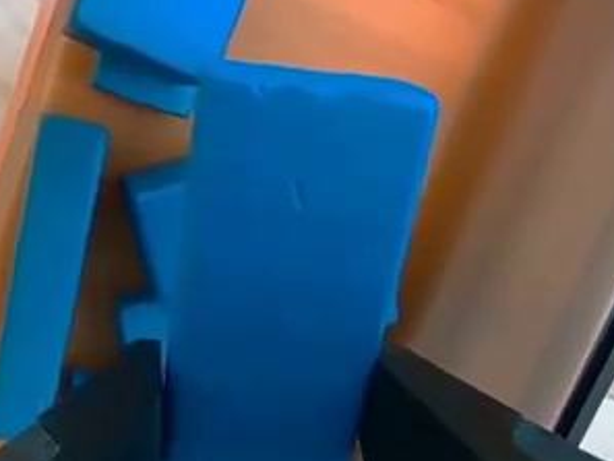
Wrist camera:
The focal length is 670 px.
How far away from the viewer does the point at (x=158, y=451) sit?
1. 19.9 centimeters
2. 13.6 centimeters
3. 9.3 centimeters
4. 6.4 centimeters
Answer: 3.
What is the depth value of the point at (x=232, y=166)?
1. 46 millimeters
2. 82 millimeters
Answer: 2.
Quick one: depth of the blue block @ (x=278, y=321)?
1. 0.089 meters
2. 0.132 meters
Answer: 1.
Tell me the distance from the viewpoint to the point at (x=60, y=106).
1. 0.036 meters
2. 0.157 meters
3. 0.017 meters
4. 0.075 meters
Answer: 2.
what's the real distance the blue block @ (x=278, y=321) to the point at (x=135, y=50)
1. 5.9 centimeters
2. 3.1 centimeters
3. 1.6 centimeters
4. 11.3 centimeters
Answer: 1.
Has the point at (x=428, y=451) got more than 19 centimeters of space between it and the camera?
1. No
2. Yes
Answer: 1.
